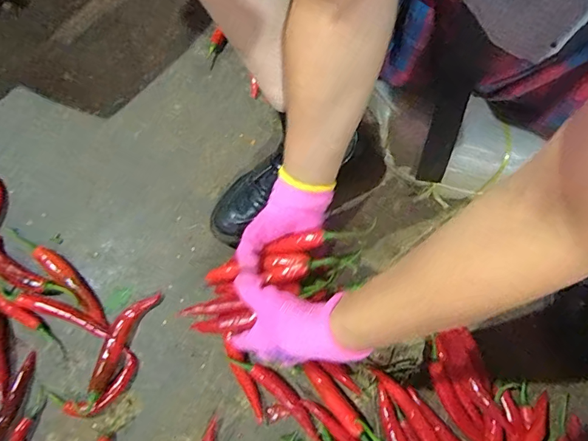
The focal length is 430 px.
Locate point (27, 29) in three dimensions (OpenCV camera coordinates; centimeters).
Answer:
(-45.6, -32.7, 73.4)

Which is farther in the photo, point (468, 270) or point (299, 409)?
point (299, 409)

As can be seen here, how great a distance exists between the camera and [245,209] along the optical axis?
56.0 cm

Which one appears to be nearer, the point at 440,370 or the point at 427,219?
the point at 440,370

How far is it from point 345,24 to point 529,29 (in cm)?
15.1

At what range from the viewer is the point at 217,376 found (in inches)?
21.52

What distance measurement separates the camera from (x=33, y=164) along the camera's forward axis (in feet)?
2.118

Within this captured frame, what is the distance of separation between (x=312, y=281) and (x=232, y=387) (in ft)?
0.623

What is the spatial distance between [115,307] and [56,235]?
13.9 cm

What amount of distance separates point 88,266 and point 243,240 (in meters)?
0.253

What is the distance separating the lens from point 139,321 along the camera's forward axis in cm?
56.1

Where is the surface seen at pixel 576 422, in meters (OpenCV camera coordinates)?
(0.337, 0.241, 0.512)

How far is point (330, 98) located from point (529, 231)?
0.211 m

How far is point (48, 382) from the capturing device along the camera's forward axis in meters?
0.541

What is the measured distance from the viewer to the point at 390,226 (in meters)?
0.596

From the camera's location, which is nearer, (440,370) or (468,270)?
(468,270)

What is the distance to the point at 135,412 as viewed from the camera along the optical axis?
534 mm

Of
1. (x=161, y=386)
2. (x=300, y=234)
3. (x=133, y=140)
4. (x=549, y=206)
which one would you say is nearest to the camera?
(x=549, y=206)

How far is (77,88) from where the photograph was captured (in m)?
0.685

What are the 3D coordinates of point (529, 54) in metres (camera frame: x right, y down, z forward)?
(0.207, -0.146, 0.376)

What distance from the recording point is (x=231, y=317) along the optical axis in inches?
17.94

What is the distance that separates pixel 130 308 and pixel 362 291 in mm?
355

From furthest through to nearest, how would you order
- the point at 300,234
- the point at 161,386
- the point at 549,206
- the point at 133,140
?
the point at 133,140
the point at 161,386
the point at 300,234
the point at 549,206
